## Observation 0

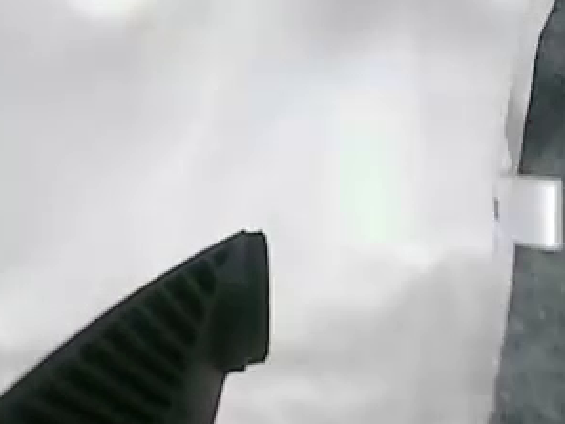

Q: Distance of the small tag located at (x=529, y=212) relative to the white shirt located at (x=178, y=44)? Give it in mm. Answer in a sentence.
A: It's about 84 millimetres.
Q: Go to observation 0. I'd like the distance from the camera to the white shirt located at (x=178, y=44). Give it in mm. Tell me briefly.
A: Approximately 182 millimetres.
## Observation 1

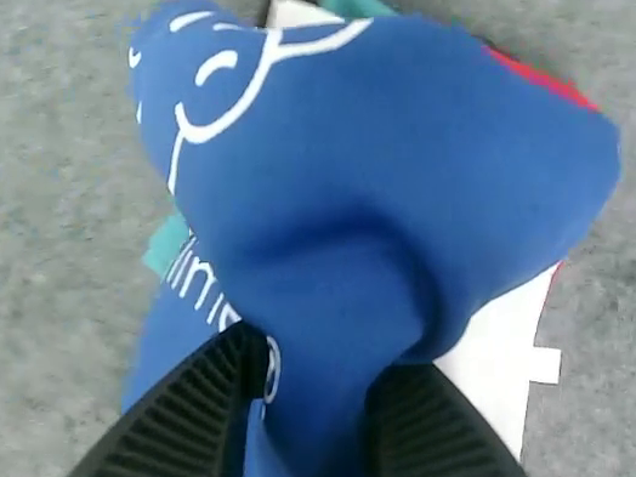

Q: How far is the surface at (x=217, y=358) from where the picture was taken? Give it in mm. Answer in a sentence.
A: Its depth is about 113 millimetres.
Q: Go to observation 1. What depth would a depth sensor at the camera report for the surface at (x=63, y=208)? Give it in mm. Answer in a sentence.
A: I'd say 302 millimetres.
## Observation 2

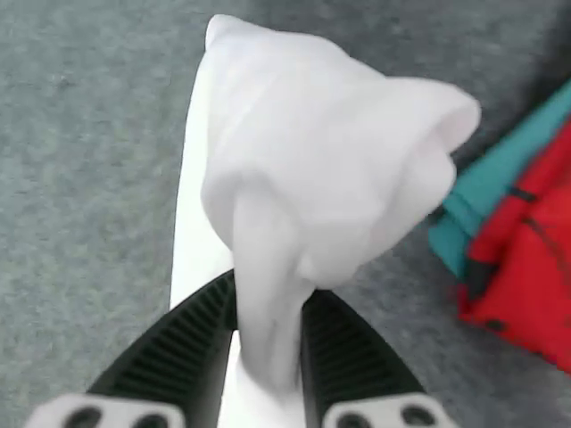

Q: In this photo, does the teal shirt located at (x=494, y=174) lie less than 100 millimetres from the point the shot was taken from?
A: No.
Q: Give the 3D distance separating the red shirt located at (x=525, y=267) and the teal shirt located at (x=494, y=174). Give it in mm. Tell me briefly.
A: roughly 46 millimetres
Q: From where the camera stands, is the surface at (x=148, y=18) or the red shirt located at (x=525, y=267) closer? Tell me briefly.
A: Going with the red shirt located at (x=525, y=267).
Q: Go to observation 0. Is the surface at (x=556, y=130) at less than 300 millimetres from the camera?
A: Yes.
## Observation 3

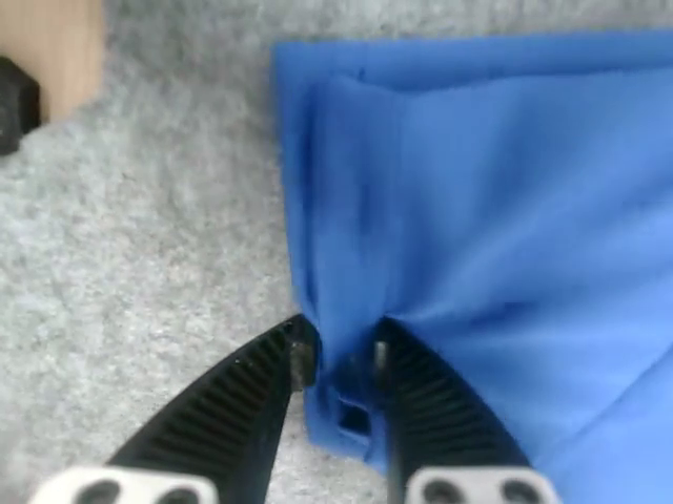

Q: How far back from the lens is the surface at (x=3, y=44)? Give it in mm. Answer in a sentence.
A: It's about 91 millimetres away.
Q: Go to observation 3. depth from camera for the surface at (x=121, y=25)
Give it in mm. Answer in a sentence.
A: I'd estimate 89 millimetres.
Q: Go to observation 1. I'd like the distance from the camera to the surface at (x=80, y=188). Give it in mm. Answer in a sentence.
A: It's roughly 301 millimetres from the lens.
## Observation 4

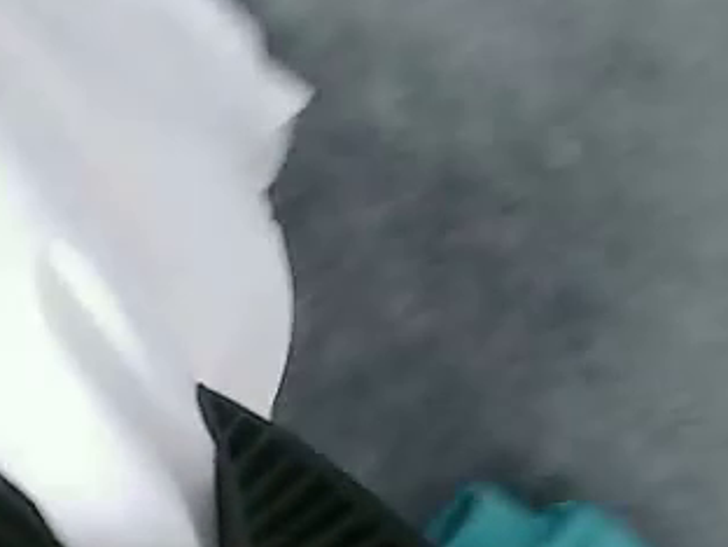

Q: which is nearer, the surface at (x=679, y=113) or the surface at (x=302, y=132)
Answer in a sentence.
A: The closer one is the surface at (x=302, y=132).
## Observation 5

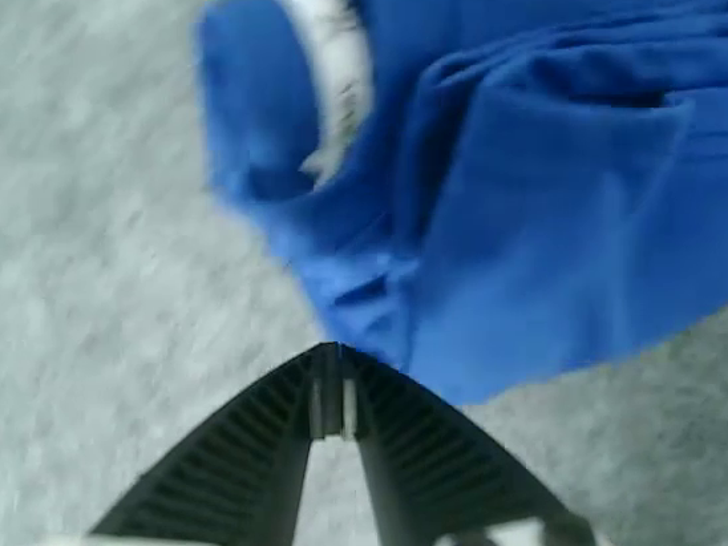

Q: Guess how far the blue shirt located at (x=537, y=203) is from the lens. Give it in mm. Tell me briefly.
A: Somewhere near 142 millimetres.
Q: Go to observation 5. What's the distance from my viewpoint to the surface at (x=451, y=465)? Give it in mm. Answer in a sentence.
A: That's 93 millimetres.
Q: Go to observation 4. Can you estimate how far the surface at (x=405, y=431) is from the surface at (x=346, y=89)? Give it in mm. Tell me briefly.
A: ~98 millimetres
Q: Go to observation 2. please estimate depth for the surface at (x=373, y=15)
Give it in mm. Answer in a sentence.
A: It's 229 millimetres away.
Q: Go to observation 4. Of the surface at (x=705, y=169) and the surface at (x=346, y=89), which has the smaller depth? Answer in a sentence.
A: The surface at (x=346, y=89) is in front.
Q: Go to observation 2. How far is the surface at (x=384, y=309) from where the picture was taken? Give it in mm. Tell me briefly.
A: Around 246 millimetres.
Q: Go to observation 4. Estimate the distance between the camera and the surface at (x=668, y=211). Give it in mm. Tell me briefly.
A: Looks like 323 millimetres.
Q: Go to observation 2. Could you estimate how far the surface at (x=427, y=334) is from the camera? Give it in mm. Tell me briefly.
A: Roughly 243 millimetres from the viewpoint.
